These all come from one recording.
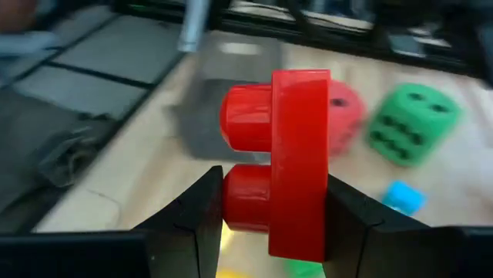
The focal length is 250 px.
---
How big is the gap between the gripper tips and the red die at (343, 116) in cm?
20.5 cm.
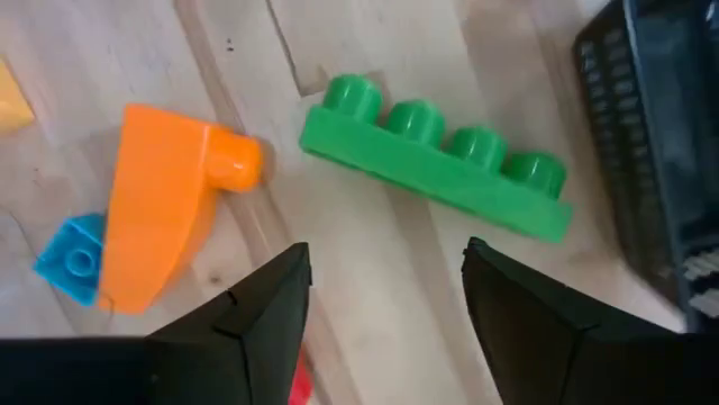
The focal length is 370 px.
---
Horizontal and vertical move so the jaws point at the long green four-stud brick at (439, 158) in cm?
2.5 cm right, 1.6 cm up.
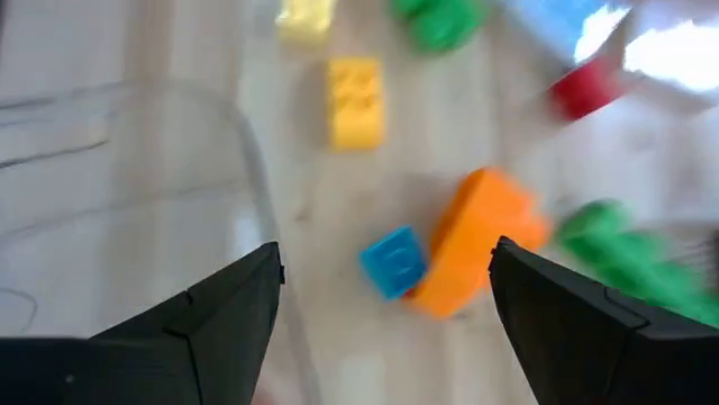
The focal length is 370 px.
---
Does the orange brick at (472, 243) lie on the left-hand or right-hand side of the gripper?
Right.
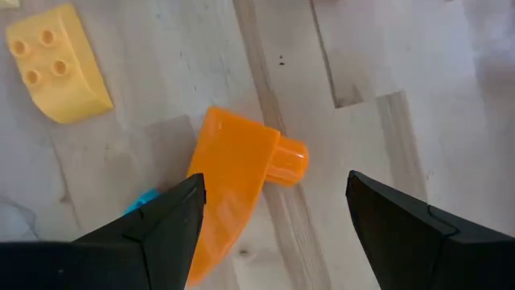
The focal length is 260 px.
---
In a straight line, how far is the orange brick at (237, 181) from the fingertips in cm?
3.0 cm.
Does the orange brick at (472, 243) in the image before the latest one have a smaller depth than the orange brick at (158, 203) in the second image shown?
No.
